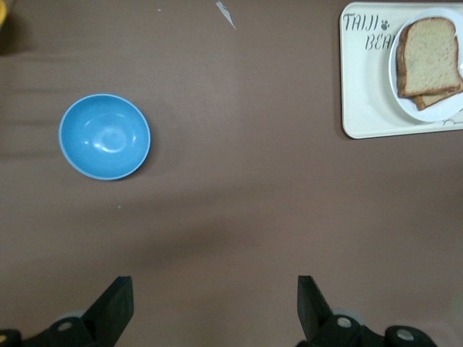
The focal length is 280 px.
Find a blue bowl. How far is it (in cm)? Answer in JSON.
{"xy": [105, 137], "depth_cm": 47.3}
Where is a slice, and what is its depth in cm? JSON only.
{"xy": [428, 43], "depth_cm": 52.9}
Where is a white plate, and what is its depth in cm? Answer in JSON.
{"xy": [441, 111], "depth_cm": 62.1}
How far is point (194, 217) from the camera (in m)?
0.53
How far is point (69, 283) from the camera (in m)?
0.50
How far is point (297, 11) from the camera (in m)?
0.53
